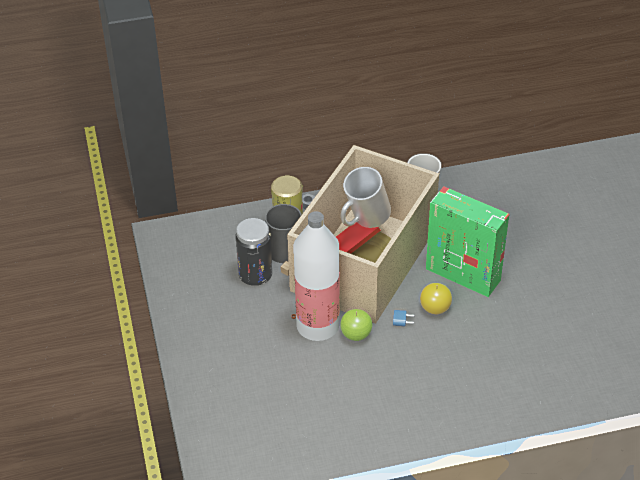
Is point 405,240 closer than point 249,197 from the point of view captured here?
Yes

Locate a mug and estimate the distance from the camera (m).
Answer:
(281, 229), 2.736 m

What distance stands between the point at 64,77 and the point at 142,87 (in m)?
0.96

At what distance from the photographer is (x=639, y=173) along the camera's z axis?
9.807ft

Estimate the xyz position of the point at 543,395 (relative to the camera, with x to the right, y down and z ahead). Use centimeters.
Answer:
(43.6, 30.3, 255.5)

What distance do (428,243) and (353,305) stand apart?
8.20 inches

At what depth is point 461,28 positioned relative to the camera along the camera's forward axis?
485.4 cm

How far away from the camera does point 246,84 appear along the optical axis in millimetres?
4642

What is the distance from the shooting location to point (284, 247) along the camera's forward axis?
2.77 metres

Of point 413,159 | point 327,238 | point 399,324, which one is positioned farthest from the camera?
point 413,159

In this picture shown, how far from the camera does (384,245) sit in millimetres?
2823

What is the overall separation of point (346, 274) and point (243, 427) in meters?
0.37

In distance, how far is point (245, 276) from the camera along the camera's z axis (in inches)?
108.01

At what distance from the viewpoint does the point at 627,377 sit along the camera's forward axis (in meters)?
2.58

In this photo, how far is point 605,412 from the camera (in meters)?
2.52

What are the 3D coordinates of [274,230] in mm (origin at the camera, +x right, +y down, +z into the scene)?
(-95, -20, 2742)

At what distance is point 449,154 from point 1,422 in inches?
67.12

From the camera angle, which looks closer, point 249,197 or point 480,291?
point 480,291
